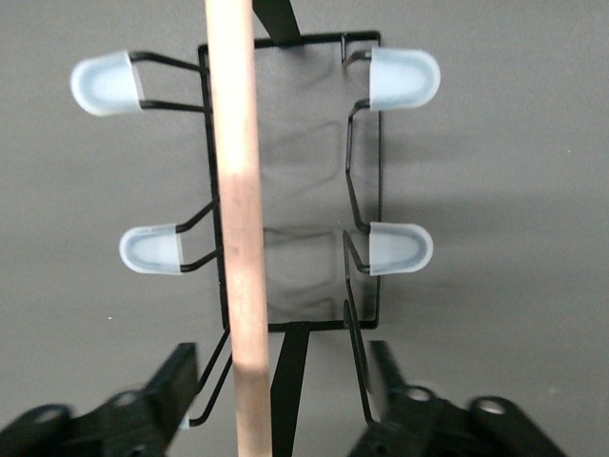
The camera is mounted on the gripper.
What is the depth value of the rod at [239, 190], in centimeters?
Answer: 11.4 centimeters
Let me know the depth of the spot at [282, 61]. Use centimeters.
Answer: 27.3 centimeters
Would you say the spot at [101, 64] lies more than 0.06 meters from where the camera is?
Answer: yes
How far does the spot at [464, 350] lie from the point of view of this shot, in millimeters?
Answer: 318 millimeters
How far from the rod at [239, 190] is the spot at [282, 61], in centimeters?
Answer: 19.6 centimeters
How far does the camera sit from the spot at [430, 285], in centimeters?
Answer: 30.6 centimeters
